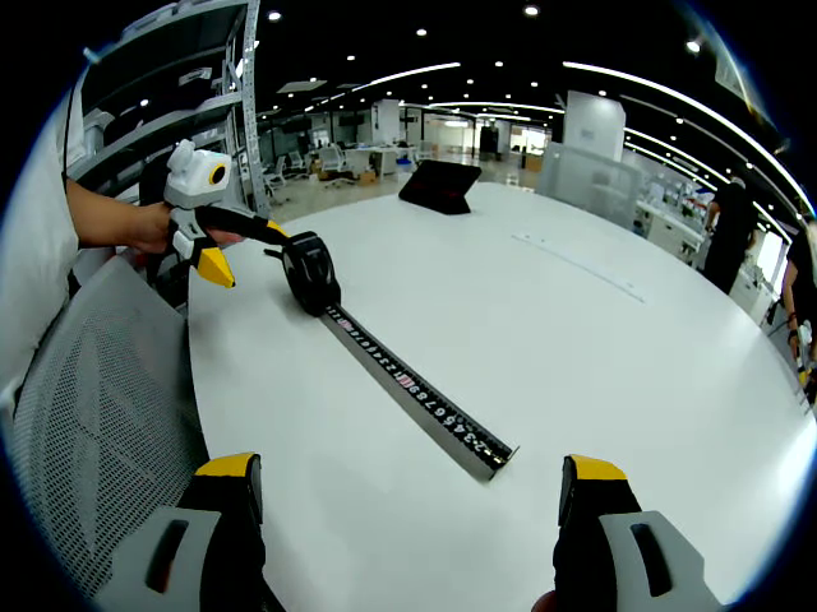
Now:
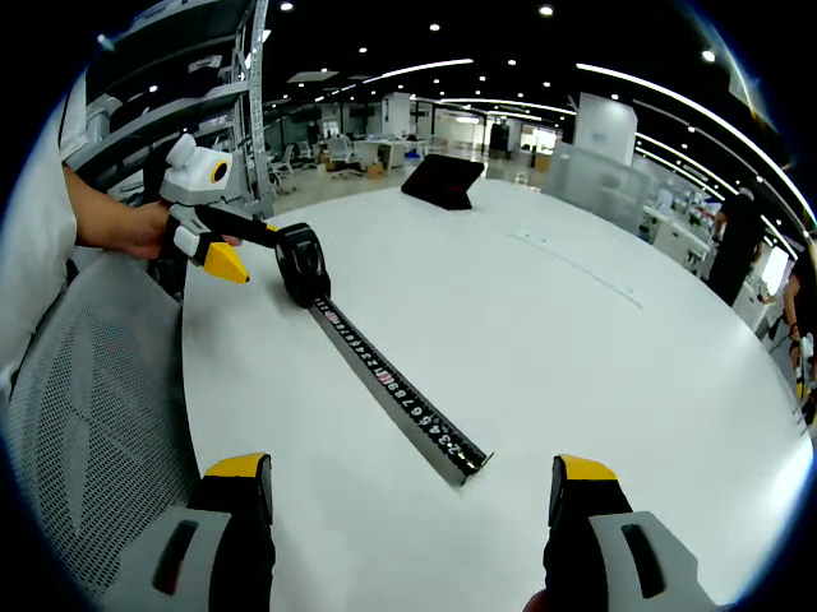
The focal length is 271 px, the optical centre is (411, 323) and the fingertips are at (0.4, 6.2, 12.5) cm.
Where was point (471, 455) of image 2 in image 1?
[496, 451]
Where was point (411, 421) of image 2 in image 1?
[435, 421]
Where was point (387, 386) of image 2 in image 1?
[408, 389]
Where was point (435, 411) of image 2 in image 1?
[458, 410]
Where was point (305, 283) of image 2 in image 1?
[313, 291]
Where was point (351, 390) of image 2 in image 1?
[363, 394]
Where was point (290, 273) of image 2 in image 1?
[299, 281]
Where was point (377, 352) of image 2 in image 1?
[394, 357]
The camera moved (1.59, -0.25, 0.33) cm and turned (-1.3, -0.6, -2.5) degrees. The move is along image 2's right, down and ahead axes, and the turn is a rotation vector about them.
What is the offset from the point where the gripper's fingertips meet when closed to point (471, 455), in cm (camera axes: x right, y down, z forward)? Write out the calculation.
Same point in image 1: (496, 451)
Lens distortion: too large to triangulate
Estimated depth ≈ 16.1 cm
Right of the camera ≈ 3.9 cm
Down from the camera ≈ 8.8 cm
Offset = (right, down, depth) − fingertips = (3.9, 8.8, 16.1) − (0.4, 6.2, 12.5) = (3.5, 2.6, 3.6) cm
Is that point where the fingertips would close? no
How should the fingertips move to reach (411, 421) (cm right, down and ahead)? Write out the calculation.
Same point in image 1: (435, 421)
Lens distortion: small
With the camera's turn undone = (435, 421) rotated by (1.3, 0.6, 2.5) degrees = (434, 415)
Shift in x = 434 − 411 = 23 px
Pixels from centre = 434 − 411 = 23 px
Depth = (focal length × move right − pixels from centre × move ahead) / shift = (271 × 1.59 − 23 × 0.33) / 23 = (430.89 − 7.59) / 23 = 423.3 / 23 = 18.4 cm
Right of the camera ≈ 0.0 cm
Down from the camera ≈ 7.0 cm
Offset = (right, down, depth) − fingertips = (0.0, 7.0, 18.4) − (0.4, 6.2, 12.5) = (-0.4, 0.8, 5.9) cm
Is that point where the fingertips would close? no
